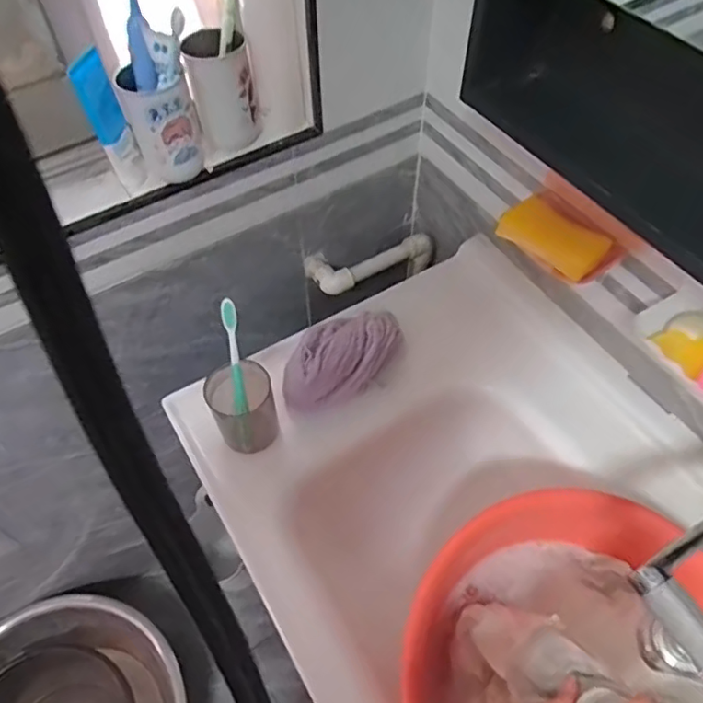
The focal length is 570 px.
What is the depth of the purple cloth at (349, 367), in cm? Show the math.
Endpoints: (282, 382), (402, 337)
Real size ≈ 16.1 cm
Size in pixels = √((402 − 282)² + (382 − 337)²) = 128 px
Depth = focal length × real size / size in pixels = 570 × 16.1 / 128 = 71.7 cm
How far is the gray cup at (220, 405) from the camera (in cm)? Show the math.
Endpoints: (224, 366), (264, 449)
Real size ≈ 11.0 cm
Size in pixels = √((264 − 224)² + (449 − 366)²) = 92 px
Depth = focal length × real size / size in pixels = 570 × 11.0 / 92 = 68.2 cm
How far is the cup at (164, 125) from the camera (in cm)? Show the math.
Endpoints: (129, 66), (168, 184)
Real size ≈ 15.6 cm
Size in pixels = √((168 − 129)² + (184 − 66)²) = 124 px
Depth = focal length × real size / size in pixels = 570 × 15.6 / 124 = 71.7 cm
